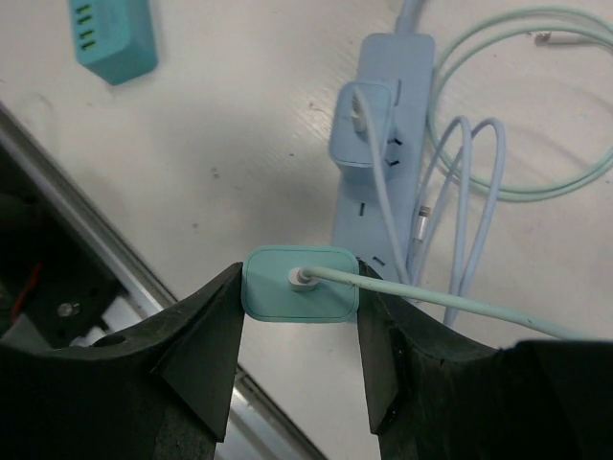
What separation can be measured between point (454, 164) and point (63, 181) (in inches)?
11.87

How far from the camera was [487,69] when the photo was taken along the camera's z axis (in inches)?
9.26

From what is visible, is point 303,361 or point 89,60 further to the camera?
point 89,60

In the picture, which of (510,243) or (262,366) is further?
(262,366)

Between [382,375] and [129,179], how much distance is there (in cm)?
26.8

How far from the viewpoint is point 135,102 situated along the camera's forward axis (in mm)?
297

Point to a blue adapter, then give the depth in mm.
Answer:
[361,135], 179 mm

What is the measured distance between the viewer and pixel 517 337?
0.704 feet

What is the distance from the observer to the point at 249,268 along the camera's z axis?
0.133 m

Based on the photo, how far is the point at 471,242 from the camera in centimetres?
22.6

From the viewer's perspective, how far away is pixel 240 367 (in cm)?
25.2

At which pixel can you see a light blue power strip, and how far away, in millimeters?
[403,72], 220 millimeters

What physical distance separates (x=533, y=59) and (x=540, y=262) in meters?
0.124

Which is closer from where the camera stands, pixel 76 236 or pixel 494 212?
pixel 494 212

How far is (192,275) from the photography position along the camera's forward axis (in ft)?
0.880

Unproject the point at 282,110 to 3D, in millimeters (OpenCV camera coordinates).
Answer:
(-23, -83, 266)

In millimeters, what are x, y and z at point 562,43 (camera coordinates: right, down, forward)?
(151, -112, 226)

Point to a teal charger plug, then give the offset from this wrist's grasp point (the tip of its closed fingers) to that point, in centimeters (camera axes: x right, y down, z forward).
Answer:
(274, 286), offset (-0.9, 0.2, -1.8)

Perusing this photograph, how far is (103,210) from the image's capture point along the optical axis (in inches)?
11.54

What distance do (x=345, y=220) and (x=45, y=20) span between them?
33.3 cm

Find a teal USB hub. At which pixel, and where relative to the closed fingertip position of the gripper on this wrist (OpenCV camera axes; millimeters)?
(114, 36), offset (-140, -158, 122)
